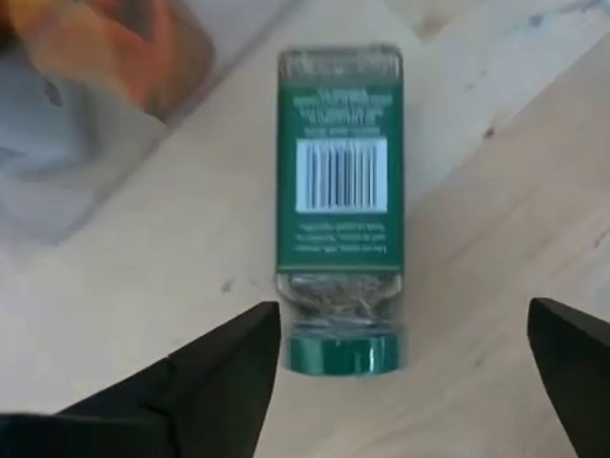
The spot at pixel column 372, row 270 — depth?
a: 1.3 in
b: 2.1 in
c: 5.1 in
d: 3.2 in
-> c
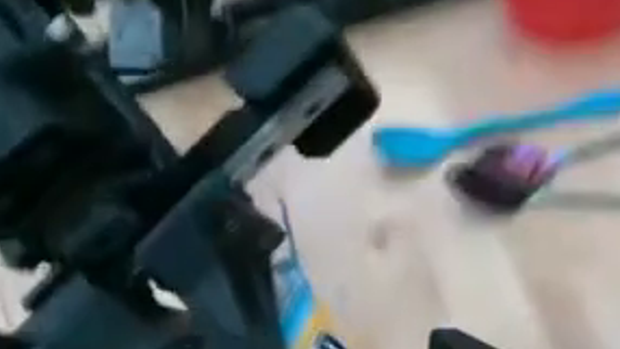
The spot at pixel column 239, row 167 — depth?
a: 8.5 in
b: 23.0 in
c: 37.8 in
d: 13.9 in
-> a
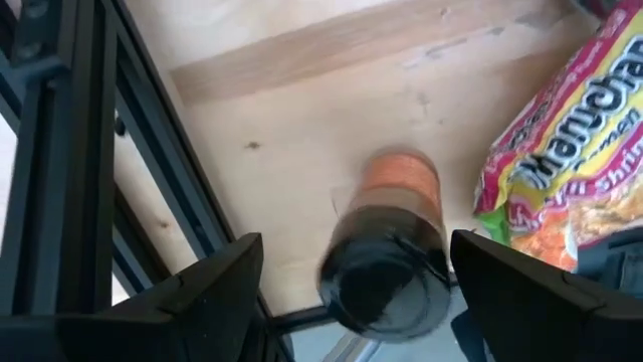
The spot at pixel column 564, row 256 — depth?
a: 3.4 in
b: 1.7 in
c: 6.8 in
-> c
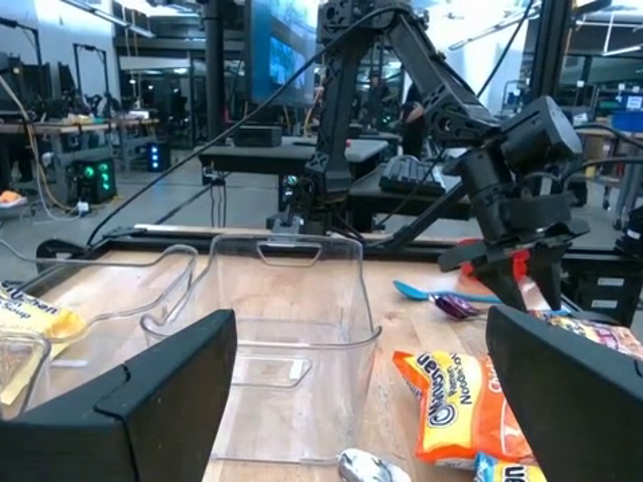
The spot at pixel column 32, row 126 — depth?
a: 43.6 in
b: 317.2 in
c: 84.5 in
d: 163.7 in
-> d
